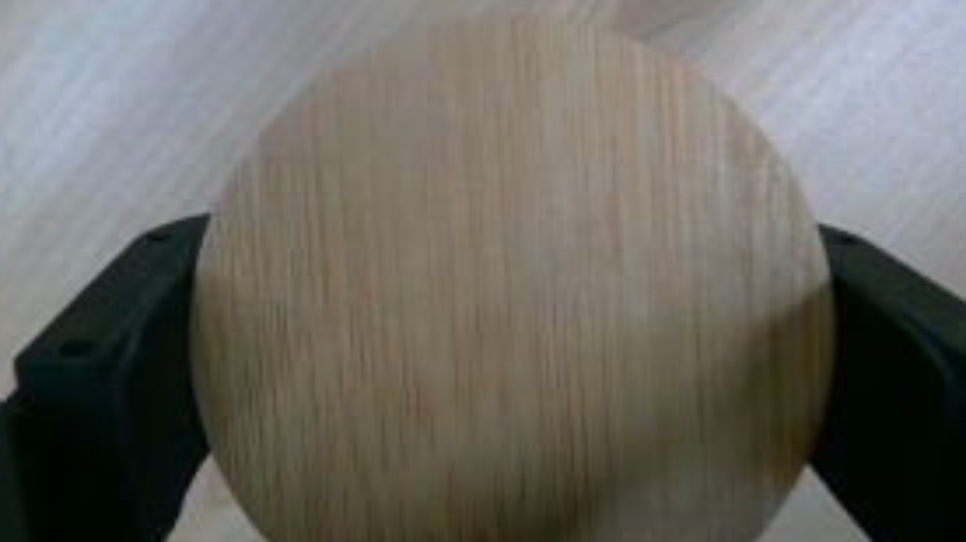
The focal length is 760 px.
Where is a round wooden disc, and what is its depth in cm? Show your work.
Position in the image: (512, 312)
Opposite edges: (194, 326), (831, 326)
Span in pixels = 831 − 194 = 637 px
Actual span ≈ 6.0 cm
Depth = focal length × actual span ÷ span in pixels = 760 × 6.0 ÷ 637 = 7.2 cm
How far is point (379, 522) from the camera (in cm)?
7.2
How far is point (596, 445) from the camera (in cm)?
7.1
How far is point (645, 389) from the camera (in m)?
0.070
